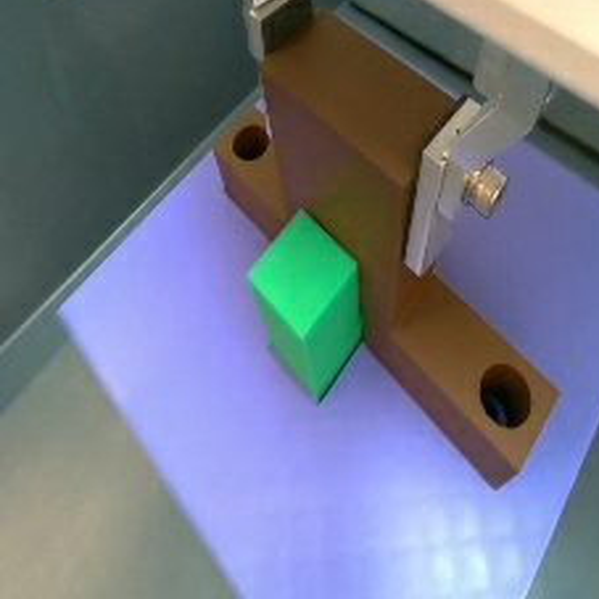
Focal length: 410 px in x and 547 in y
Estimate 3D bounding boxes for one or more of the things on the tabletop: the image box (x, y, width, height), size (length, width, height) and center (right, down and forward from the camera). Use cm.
green block: [248, 211, 114, 190], [3.4, 3.3, 10.6], [0.8, 1.3, 20.0] cm

